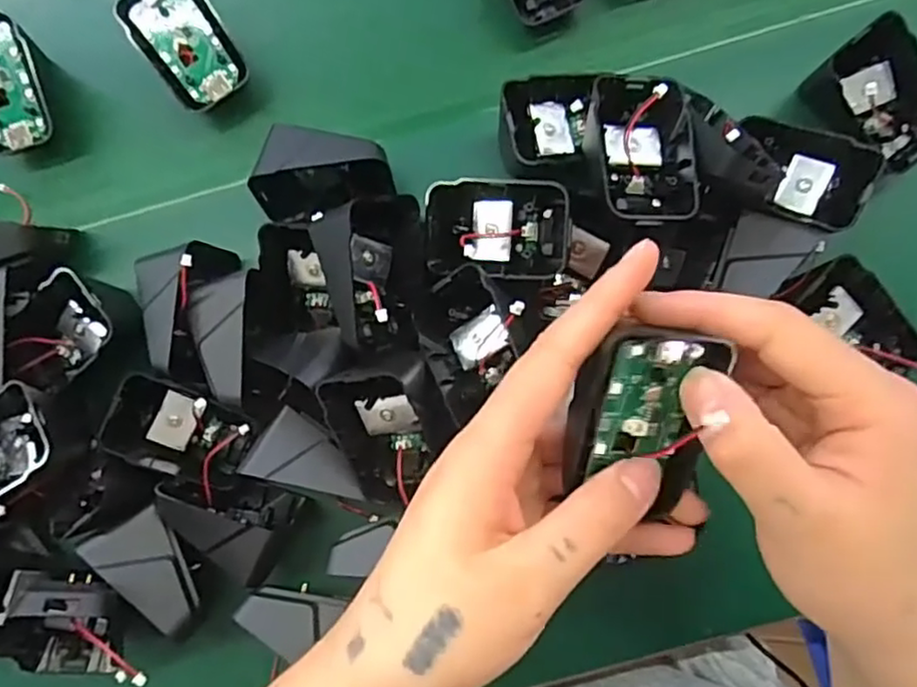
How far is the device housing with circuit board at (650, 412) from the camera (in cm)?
22.4
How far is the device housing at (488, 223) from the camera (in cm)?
31.6
